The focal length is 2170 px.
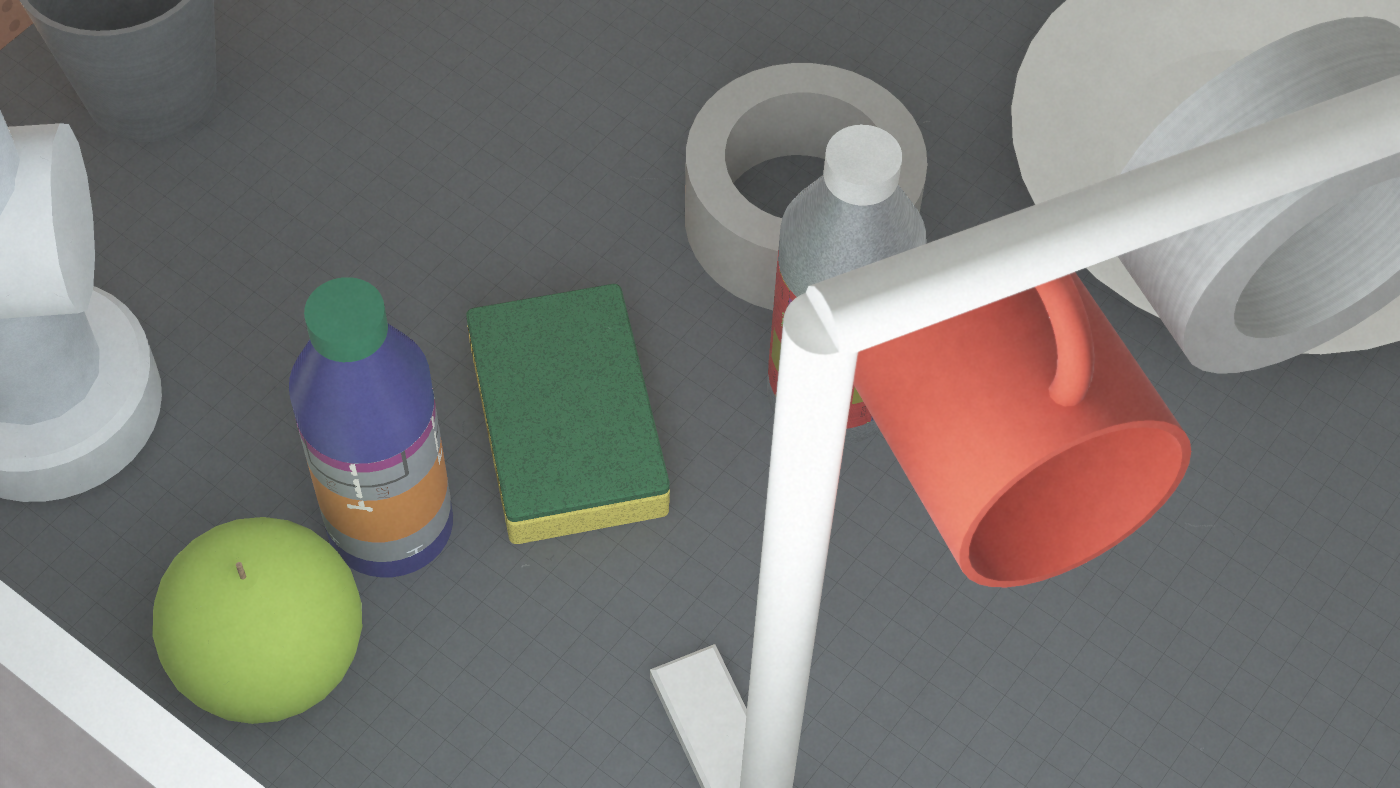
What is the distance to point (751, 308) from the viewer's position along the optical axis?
1.02 metres

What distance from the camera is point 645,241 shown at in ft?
3.41

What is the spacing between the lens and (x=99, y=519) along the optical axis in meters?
0.96

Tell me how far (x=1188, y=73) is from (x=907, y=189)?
0.629ft

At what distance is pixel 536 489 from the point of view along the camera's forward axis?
36.88 inches

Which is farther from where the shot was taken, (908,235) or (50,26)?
(50,26)

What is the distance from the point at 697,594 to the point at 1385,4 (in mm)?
477

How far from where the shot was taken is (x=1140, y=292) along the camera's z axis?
1004 mm

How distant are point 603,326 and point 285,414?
5.91 inches

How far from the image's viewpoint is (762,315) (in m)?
1.02

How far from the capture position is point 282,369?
1.00m

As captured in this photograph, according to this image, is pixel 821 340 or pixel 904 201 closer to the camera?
pixel 821 340

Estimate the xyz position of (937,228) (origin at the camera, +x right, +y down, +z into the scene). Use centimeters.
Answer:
(11.5, -8.0, 104.8)

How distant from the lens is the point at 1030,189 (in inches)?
40.56

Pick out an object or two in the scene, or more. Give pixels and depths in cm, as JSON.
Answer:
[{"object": "bottle", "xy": [370, 433], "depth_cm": 84.3}, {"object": "mug", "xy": [1017, 415], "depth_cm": 61.2}]

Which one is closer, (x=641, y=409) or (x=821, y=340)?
(x=821, y=340)

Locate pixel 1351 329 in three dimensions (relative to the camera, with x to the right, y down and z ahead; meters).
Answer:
(0.299, -0.030, 0.998)

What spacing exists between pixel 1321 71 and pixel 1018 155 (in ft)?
1.33
